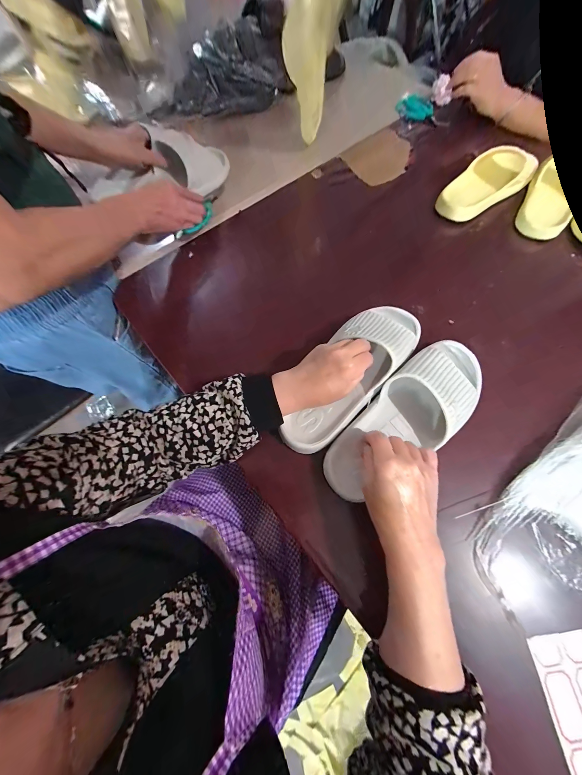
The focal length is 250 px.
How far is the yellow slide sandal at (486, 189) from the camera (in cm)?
50.9
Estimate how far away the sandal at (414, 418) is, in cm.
33.2
